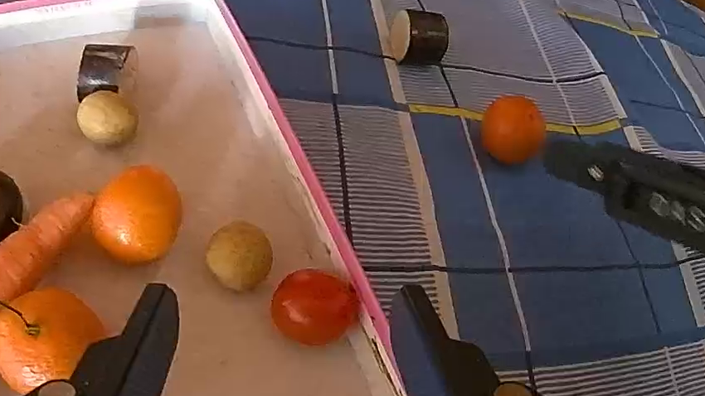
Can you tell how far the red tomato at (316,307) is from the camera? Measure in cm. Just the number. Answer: 17.6
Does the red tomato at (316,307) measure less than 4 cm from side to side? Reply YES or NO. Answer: YES
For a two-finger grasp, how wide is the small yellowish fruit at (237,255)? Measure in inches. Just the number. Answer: 1.0
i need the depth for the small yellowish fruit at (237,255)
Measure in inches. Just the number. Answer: 7.4
